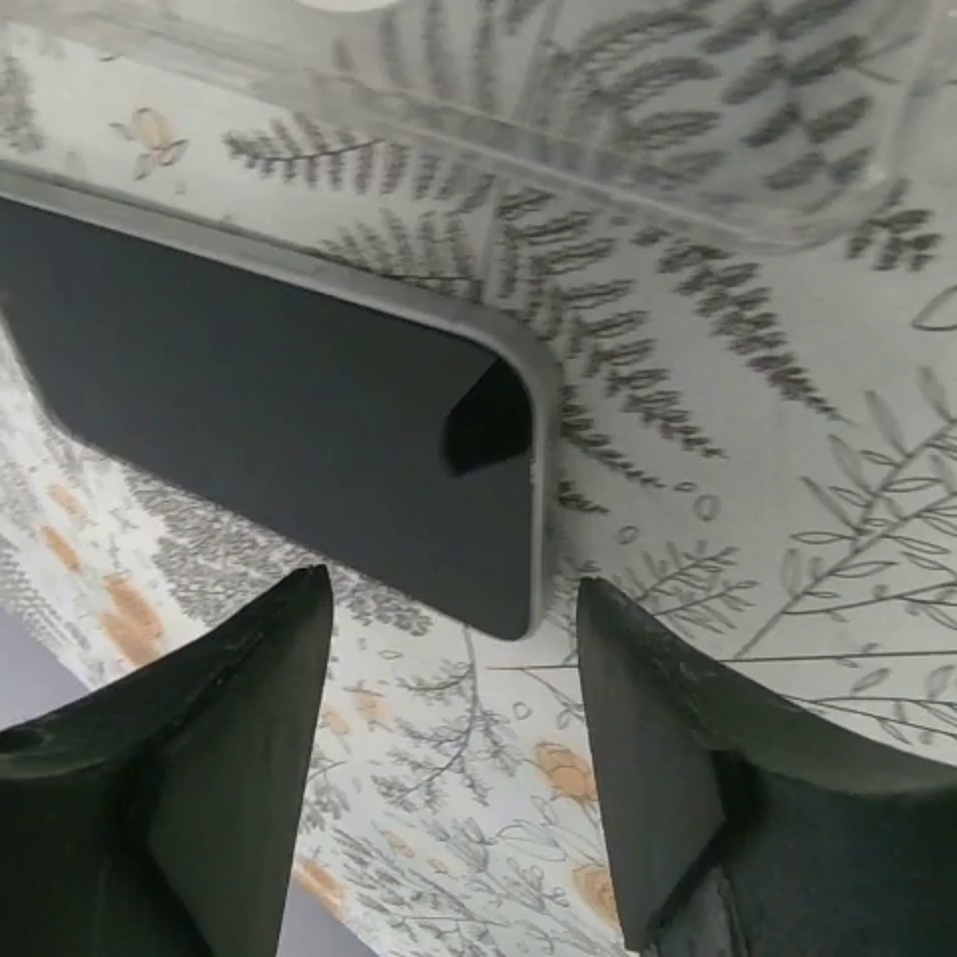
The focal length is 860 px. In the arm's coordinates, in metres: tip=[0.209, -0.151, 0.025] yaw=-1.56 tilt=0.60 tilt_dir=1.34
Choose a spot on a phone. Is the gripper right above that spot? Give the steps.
Phone: pixel (318, 393)
Where the gripper would land: (481, 551)
Gap right in the picture ≈ -0.034 m
Gap up in the picture ≈ 0.023 m
Picture right, in the arm's axes = (cos(yaw), sin(yaw)) = (cos(-1.56), sin(-1.56)) = (0.011, -1.000)
Picture up, in the arm's axes = (-sin(yaw), cos(yaw)) = (1.000, 0.011)
Move = gap right × picture right + gap up × picture up = -0.034 × (0.011, -1.000) + 0.023 × (1.000, 0.011) = (0.023, 0.034) m
Target = tip + move = (0.209, -0.151) + (0.023, 0.034) = (0.232, -0.117) m
Length of the move = √(0.023² + 0.034²) = 0.041 m
Lined up (within 0.02 m)? 0.041 ≥ 0.02, so no
